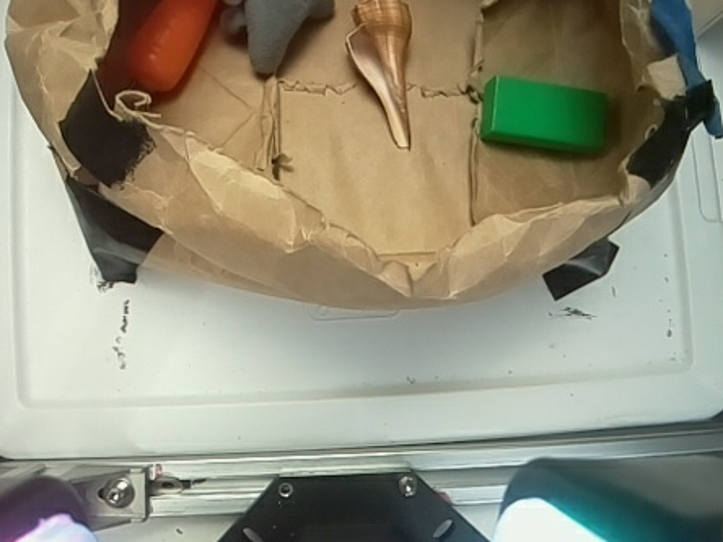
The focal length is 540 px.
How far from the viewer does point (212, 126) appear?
0.920ft

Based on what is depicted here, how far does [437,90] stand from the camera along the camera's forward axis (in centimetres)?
29.6

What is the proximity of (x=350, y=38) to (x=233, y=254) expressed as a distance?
0.539ft

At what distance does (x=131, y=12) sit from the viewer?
263 millimetres

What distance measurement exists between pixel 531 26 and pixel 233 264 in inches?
8.77

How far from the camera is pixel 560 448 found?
0.986 feet

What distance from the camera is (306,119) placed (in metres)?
0.287

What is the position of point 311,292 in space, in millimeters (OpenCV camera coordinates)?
(-16, 7, 176)

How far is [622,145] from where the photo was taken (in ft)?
0.943

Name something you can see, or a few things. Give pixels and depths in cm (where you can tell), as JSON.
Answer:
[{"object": "white table", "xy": [352, 363]}, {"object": "shell", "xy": [383, 51]}, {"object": "green block", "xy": [546, 116], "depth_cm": 28.6}, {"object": "paper-lined basket", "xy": [272, 240]}, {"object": "orange handle", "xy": [170, 31]}]

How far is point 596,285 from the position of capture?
0.314 metres

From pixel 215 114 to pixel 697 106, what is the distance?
0.690 ft

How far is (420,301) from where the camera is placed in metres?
0.168

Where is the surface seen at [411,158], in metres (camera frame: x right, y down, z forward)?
(0.026, -0.058, 0.290)

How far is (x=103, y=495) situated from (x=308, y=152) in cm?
21.7
